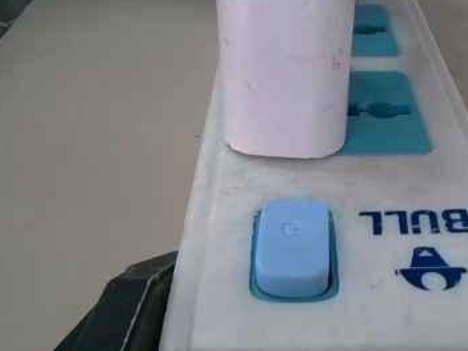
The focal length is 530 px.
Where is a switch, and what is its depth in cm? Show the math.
Pixel: (291, 247)
Edge pixels: (252, 248), (332, 248)
Size in the image = 332 − 252 = 80 px
Actual size ≈ 1.1 cm
Distance = focal length × actual size / size in the image = 530 × 1.1 / 80 = 7.3 cm
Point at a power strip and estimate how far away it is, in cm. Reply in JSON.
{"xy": [444, 299], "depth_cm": 7.3}
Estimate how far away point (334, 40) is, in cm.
8.4
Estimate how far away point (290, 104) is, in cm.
8.9
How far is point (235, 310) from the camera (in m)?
0.071
